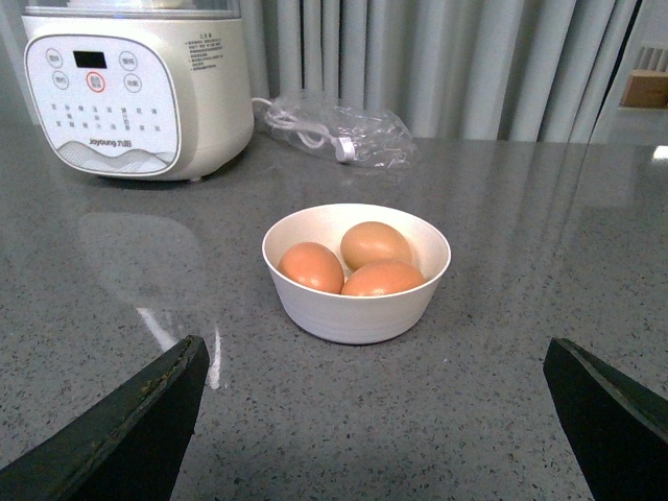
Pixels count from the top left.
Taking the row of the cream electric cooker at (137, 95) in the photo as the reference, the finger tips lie below it.
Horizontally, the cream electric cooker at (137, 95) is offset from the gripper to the left.
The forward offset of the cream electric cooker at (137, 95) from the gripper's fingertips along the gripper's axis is 13 inches.
